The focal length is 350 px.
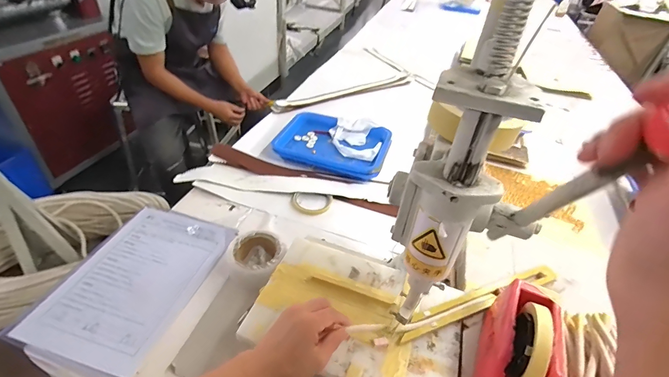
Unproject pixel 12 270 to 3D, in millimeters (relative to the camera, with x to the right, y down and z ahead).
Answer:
(-823, 209, 883)

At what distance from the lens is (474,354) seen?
1.564 feet

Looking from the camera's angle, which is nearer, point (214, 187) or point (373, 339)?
point (373, 339)

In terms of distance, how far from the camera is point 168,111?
4.092ft

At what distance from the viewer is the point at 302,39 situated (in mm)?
2679

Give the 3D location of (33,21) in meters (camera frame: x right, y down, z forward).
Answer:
(-1.158, -0.643, 1.332)

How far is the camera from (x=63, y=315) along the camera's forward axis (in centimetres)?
52.8

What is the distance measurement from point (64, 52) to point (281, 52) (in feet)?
4.219

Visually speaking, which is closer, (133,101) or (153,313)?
(153,313)

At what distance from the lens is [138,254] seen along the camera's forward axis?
0.625m

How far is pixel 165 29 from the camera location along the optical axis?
1143 mm

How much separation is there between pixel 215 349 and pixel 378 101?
89.1 cm

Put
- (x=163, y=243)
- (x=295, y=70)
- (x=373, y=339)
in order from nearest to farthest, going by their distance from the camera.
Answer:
(x=373, y=339)
(x=163, y=243)
(x=295, y=70)

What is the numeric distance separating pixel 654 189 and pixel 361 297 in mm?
410

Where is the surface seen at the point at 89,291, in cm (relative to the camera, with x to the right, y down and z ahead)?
(-39.7, 16.7, 56.0)

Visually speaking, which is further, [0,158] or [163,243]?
[0,158]

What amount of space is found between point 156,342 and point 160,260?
15.8cm

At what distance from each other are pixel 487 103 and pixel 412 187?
11.7 cm

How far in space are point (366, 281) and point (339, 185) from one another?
296mm

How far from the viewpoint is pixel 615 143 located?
0.203 meters

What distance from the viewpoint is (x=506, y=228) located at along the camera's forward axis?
38.4 cm

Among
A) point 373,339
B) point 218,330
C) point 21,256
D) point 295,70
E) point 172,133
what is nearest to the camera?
point 373,339

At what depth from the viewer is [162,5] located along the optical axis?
42.54 inches
